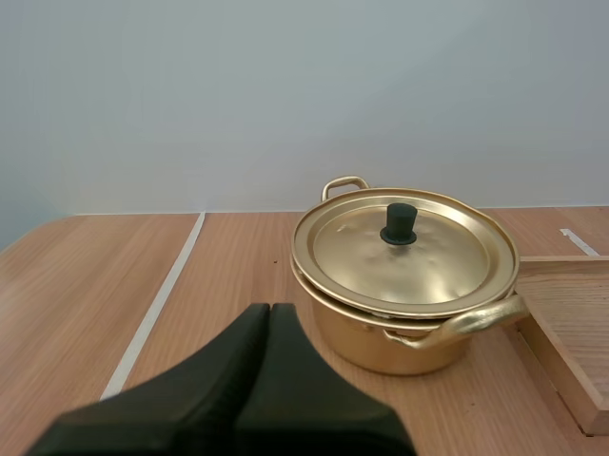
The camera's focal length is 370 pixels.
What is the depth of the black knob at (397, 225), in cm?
28.4
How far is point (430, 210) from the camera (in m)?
0.341
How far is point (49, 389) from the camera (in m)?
0.267
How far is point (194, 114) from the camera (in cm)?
44.0
